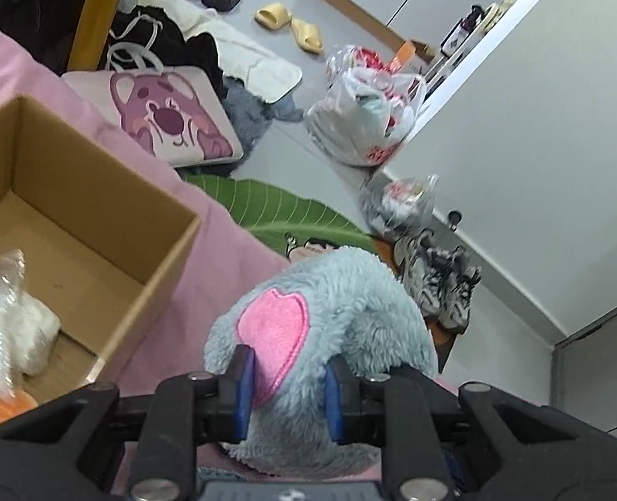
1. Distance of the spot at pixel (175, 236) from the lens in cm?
Looks like 28 cm.
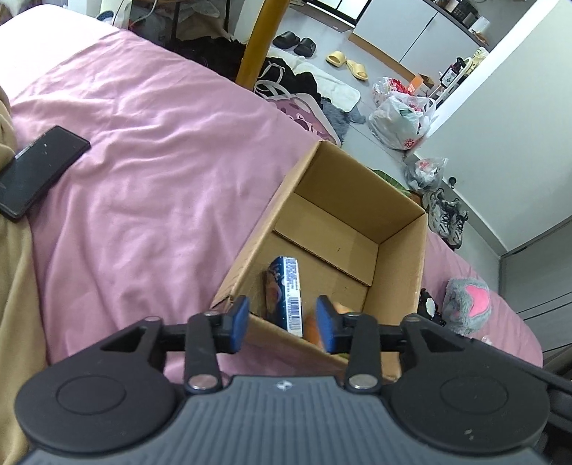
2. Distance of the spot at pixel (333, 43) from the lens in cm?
Looks like 174 cm.
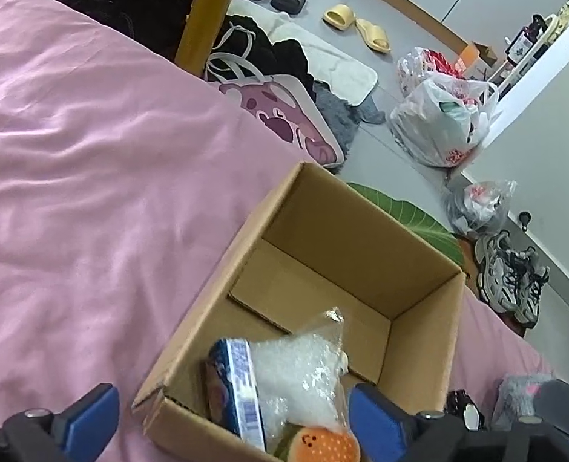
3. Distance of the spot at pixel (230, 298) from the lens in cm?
Looks like 33 cm.
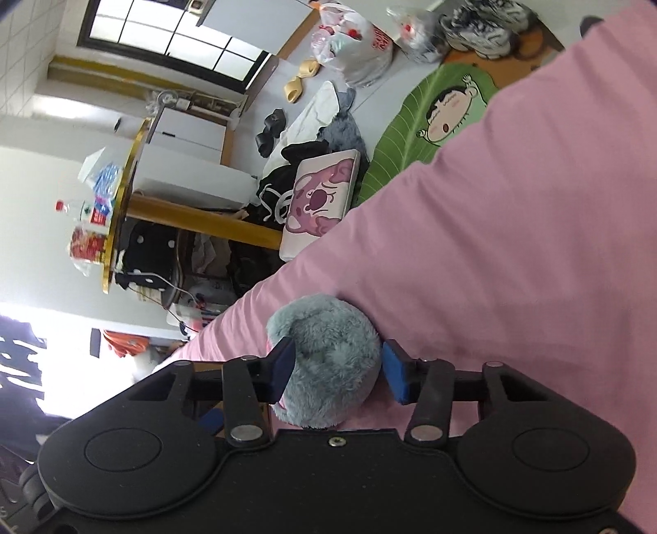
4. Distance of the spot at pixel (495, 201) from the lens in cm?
Looks like 15 cm.
